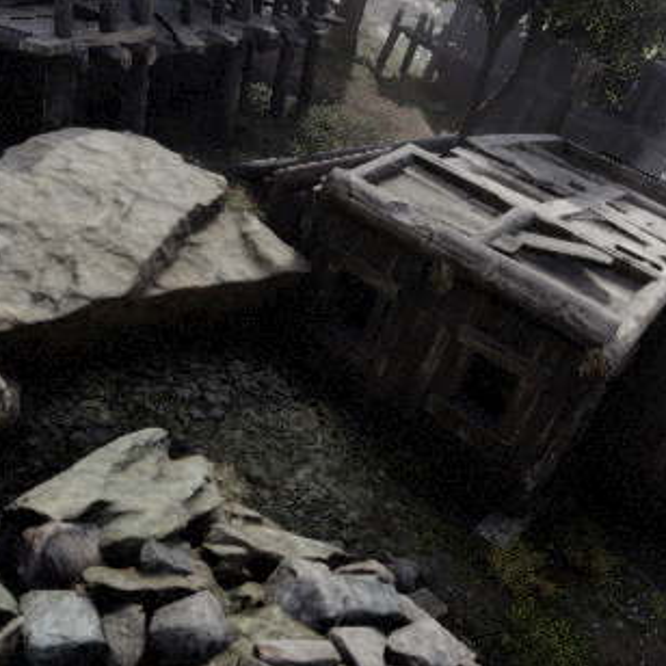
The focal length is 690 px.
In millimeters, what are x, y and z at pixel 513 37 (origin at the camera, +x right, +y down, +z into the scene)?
(7984, -12743, 32819)

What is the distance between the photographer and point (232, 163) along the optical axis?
685 inches

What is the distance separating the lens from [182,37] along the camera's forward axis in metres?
14.0

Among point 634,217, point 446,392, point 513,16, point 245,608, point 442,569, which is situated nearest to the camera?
point 245,608

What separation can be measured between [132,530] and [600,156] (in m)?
14.6

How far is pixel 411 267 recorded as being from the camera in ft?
31.0

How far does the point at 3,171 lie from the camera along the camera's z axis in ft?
30.7

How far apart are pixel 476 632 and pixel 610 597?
2.33 meters

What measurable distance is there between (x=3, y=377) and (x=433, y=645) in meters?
5.18

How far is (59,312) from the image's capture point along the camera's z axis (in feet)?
24.4

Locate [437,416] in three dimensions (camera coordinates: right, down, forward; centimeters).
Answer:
(148, 122, 972)

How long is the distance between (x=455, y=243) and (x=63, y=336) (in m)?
4.97

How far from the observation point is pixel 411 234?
31.0 feet

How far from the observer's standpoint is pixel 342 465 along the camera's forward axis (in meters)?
9.33

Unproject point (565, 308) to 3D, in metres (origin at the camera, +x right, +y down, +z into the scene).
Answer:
(2.81, -0.25, 8.50)

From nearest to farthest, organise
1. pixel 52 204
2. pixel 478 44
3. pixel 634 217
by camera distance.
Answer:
pixel 52 204 < pixel 634 217 < pixel 478 44

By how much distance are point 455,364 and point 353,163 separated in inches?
179

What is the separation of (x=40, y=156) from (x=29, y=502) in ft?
18.8

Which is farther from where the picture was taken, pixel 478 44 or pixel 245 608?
pixel 478 44

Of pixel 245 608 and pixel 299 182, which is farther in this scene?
pixel 299 182

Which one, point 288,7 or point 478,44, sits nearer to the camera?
point 288,7

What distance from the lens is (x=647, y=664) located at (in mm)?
8091

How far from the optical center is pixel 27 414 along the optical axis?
8090 millimetres
